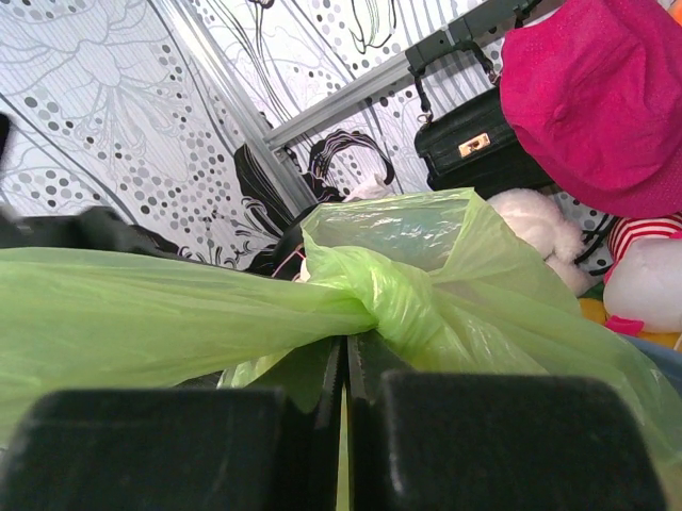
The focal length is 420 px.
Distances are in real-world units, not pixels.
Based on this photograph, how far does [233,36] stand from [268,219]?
0.337m

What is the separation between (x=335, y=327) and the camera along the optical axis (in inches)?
4.40

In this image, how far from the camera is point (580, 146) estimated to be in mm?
408

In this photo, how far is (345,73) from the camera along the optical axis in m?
0.659

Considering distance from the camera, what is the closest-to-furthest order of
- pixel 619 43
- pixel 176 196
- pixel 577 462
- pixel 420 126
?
pixel 577 462, pixel 619 43, pixel 420 126, pixel 176 196

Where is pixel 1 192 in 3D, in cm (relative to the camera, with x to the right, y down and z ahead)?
(-45.4, -9.2, 54.4)

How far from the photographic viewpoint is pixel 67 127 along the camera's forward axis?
0.606 meters

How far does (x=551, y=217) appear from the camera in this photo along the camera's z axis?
0.509 m

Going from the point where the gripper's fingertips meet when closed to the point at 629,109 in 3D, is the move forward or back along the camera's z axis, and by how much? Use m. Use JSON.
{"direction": "forward", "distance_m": 0.221}

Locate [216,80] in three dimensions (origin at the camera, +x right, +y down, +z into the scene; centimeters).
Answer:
(-23.8, -34.2, 77.7)

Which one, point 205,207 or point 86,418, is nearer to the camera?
point 86,418

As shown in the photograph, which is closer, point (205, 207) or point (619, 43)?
point (619, 43)

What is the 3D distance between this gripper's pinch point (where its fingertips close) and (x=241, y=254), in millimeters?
677

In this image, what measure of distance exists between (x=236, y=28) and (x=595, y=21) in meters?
0.570

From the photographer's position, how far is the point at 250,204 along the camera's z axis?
82.2cm

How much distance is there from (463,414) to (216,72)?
0.860m

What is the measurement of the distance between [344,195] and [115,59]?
1.486 feet

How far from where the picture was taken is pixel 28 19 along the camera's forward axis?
0.586 m

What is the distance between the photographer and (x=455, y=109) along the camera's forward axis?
1.845 ft

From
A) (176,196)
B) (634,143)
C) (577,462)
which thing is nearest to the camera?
(577,462)

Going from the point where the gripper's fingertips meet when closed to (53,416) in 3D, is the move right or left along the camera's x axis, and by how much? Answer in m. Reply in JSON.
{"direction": "left", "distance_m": 0.023}

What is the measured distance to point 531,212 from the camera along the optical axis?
1.671 feet

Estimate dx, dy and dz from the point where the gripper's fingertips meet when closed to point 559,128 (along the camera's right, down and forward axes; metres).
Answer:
(0.210, -0.147, 0.247)

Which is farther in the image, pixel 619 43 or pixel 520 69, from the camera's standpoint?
pixel 520 69

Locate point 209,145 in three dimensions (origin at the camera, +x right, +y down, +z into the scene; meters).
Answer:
(-0.248, -0.216, 0.769)

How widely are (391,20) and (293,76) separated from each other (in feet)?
0.678

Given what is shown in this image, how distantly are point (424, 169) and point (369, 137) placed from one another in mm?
111
